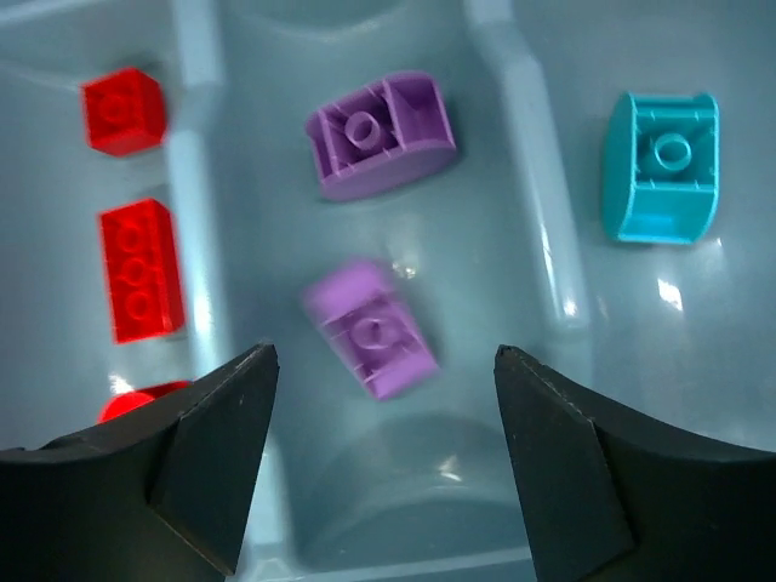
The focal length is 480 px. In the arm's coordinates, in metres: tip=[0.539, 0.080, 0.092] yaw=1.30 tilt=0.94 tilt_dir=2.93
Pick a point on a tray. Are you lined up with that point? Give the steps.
Tray: pixel (194, 123)
Spot straight below the gripper: (396, 348)
Offset right in the image ≈ -0.070 m
Offset up in the image ≈ 0.083 m
Image right, in the arm's axes = (cos(yaw), sin(yaw)) = (cos(1.30), sin(1.30)) = (0.267, 0.964)
Image up, in the arm's axes = (-sin(yaw), cos(yaw)) = (-0.964, 0.267)
Move = offset right × image right + offset up × image up = -0.070 × (0.267, 0.964) + 0.083 × (-0.964, 0.267) = (-0.099, -0.045) m
New position = tip + move = (0.539, 0.080) + (-0.099, -0.045) = (0.440, 0.035) m
Length of the move = √((-0.099)² + (-0.045)²) = 0.109 m
Lined up (within 0.02 m)? 0.109 ≥ 0.02, so no
